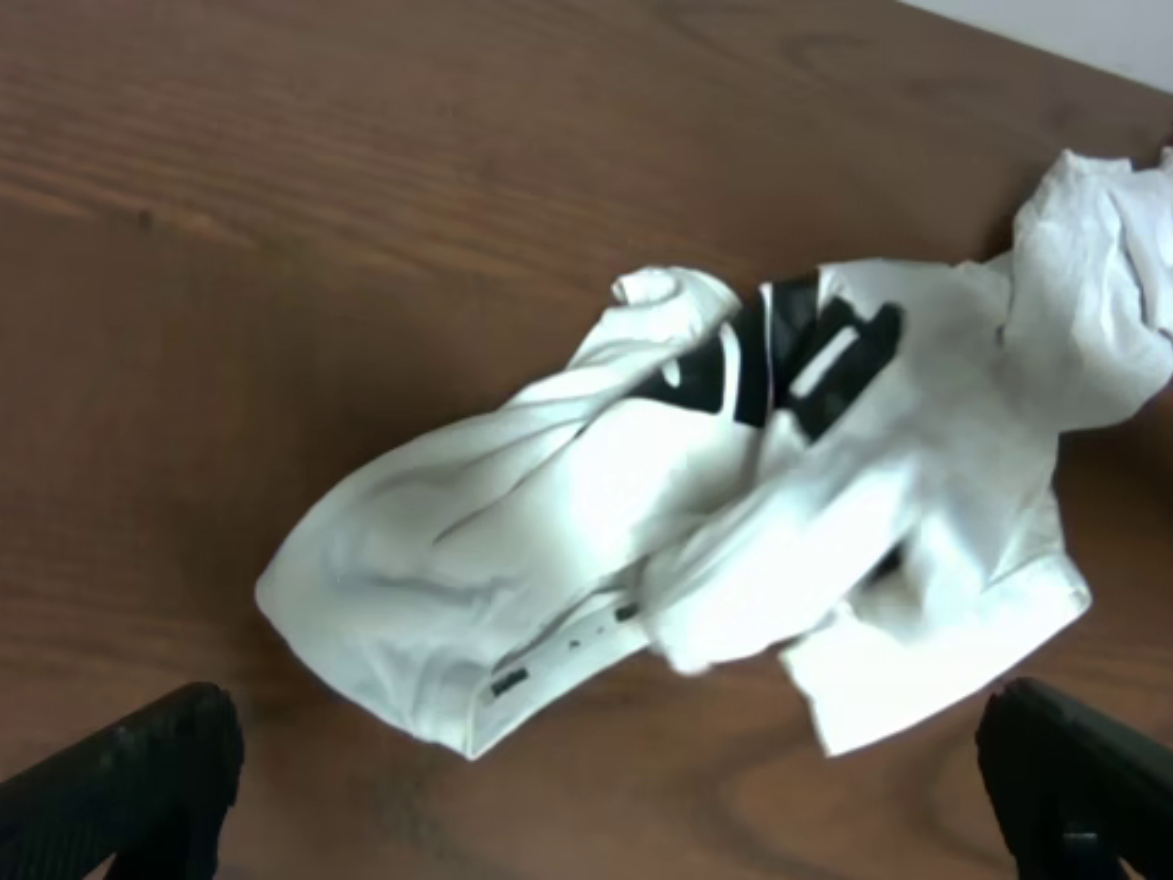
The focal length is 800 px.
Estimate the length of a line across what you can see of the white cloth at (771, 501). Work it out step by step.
Physical size ≈ 22.0 cm
Endpoints: (710, 277), (840, 751)
Apparent size = √((840 - 710)² + (751 - 277)²) = 492 px
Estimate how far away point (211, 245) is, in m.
0.330
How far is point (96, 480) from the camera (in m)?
0.275
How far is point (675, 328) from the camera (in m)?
0.365
